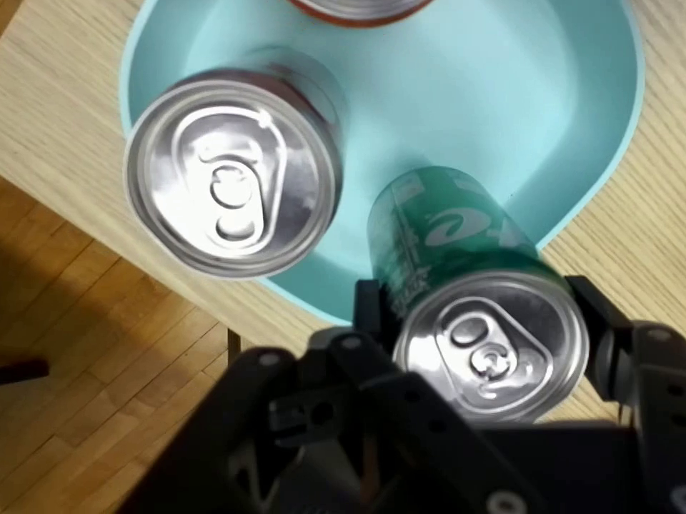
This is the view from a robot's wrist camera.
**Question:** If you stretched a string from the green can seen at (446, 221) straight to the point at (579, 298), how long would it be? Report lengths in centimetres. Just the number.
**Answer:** 4.5

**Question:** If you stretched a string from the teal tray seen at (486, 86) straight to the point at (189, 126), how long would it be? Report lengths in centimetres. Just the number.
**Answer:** 14.8

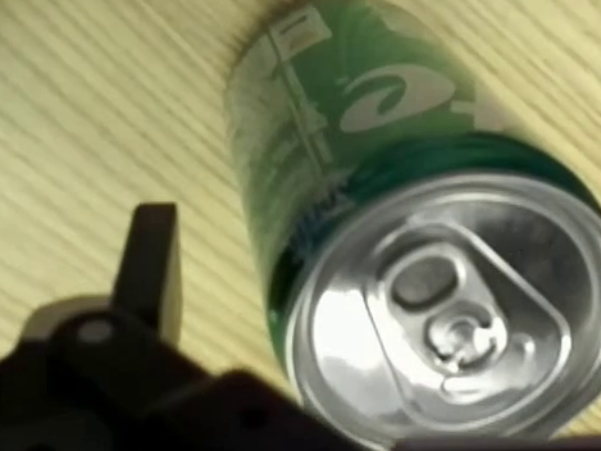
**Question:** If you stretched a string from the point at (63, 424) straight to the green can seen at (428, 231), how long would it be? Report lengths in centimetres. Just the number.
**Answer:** 5.8

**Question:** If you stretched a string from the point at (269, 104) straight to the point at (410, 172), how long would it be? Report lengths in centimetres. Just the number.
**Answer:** 5.5

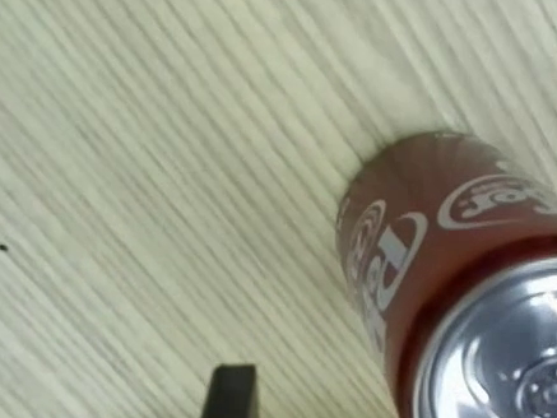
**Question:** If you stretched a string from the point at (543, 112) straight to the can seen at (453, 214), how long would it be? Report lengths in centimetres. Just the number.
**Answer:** 8.3

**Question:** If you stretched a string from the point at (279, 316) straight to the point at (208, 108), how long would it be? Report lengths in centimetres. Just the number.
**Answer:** 6.4

